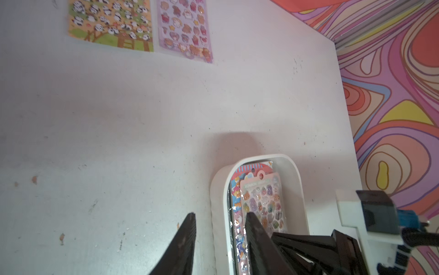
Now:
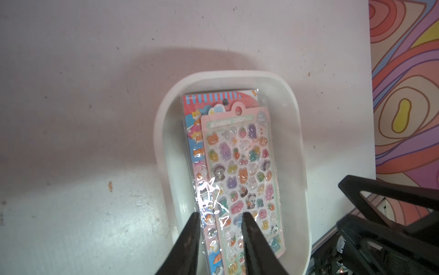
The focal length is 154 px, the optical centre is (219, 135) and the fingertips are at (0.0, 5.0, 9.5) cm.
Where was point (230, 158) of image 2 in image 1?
[256, 209]
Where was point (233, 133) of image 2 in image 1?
[258, 192]
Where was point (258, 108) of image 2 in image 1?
[273, 174]
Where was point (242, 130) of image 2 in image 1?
[263, 190]
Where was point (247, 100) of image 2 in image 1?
[266, 168]
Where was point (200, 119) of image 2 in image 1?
[239, 182]
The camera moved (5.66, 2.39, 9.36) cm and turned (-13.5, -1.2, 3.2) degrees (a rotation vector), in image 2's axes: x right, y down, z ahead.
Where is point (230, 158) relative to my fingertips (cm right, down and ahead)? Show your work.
Same point in image 1: (256, 209)
Lens distortion: small
Corrected for the turn = (256, 209) rotated by (13.5, 1.2, -3.2) degrees = (259, 166)
Shift in x = 259 - 230 = 29 px
Pixels from centre = 259 - 219 = 40 px
Depth = (focal length * move right - pixels from centre * move ahead) / shift = (154 * 5.66 - 40 * 9.36) / 29 = (871.64 - 374.4) / 29 = 497.24 / 29 = 17.1 cm
Right of the camera: about 1.2 cm
Down from the camera: about 2.4 cm
From the fingertips = (right, down, depth) - fingertips = (1.2, 2.4, 17.1) - (0.0, 5.0, 9.5) = (1.2, -2.6, 7.6) cm
Between the fingers? no
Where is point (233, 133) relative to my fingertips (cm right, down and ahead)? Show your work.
Same point in image 1: (258, 192)
Lens distortion: small
Corrected for the turn = (258, 192) rotated by (13.5, 1.2, -3.2) degrees = (261, 151)
Shift in x = 261 - 233 = 28 px
Pixels from centre = 261 - 219 = 42 px
Depth = (focal length * move right - pixels from centre * move ahead) / shift = (154 * 5.66 - 42 * 9.36) / 28 = (871.64 - 393.12) / 28 = 478.52 / 28 = 17.1 cm
Right of the camera = (x - centre x) * depth / focal length = (233 - 219) * 17.1 / 154 = 1.6 cm
Down from the camera = (y - centre y) * depth / focal length = (133 - 135) * 17.1 / 154 = -0.2 cm
From the fingertips = (right, down, depth) - fingertips = (1.6, -0.2, 17.1) - (0.0, 5.0, 9.5) = (1.6, -5.2, 7.6) cm
Between the fingers? no
